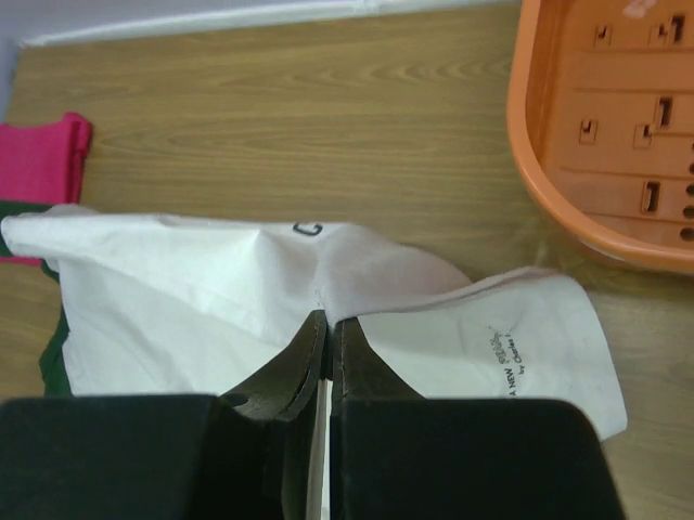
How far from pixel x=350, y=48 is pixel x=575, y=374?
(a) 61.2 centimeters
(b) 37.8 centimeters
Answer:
b
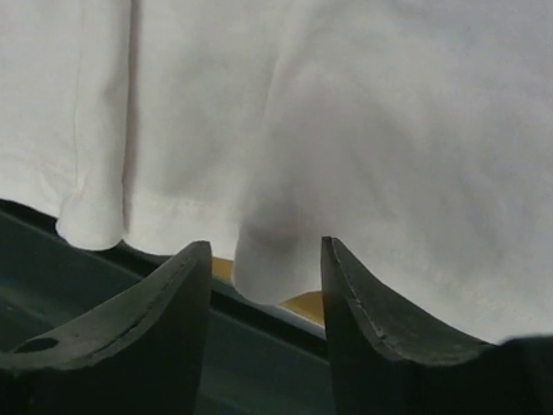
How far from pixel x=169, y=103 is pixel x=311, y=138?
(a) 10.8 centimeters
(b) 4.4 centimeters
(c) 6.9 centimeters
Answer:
b
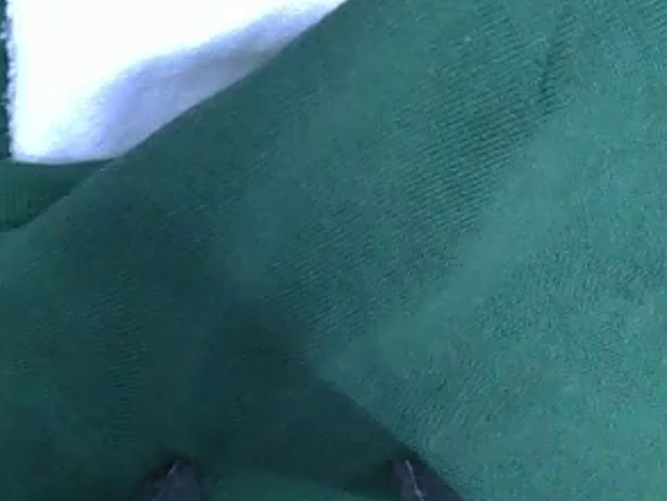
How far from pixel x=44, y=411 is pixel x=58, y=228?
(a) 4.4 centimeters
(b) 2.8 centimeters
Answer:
b
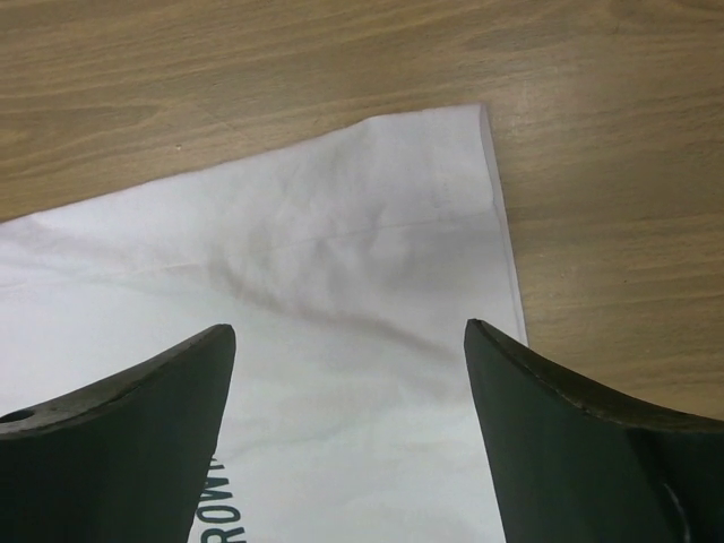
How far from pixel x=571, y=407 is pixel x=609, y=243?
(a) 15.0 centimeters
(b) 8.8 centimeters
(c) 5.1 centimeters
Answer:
a
